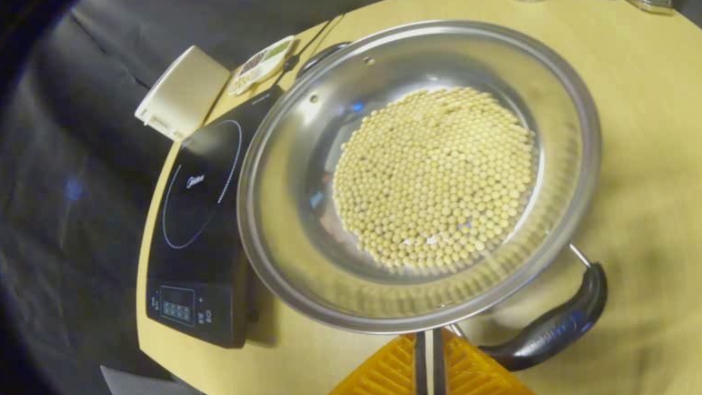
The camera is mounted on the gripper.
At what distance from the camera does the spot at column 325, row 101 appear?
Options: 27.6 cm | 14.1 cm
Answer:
27.6 cm
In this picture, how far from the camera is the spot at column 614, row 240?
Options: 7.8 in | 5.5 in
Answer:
5.5 in
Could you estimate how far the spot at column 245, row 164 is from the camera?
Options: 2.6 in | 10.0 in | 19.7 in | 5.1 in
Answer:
10.0 in
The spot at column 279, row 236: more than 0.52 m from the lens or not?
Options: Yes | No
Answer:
No
